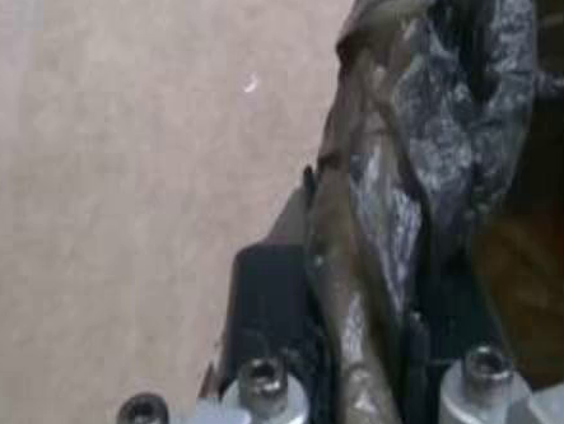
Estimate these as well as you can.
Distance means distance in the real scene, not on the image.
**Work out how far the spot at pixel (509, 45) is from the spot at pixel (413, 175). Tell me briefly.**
Around 3.7cm, point to point.

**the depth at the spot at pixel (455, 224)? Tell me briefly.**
12.0cm from the camera.

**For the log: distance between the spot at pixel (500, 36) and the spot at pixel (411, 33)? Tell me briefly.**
roughly 2.2cm

